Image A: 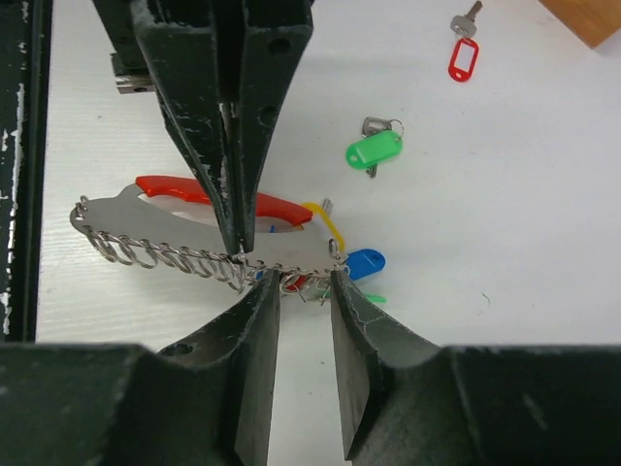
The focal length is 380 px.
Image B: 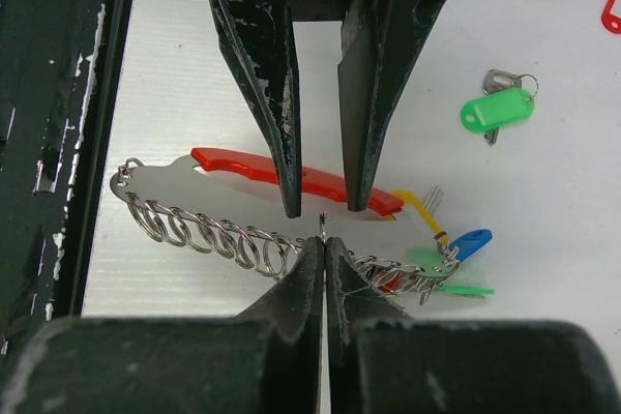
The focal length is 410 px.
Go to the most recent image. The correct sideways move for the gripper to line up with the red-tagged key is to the right.
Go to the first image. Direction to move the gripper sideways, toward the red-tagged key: right.
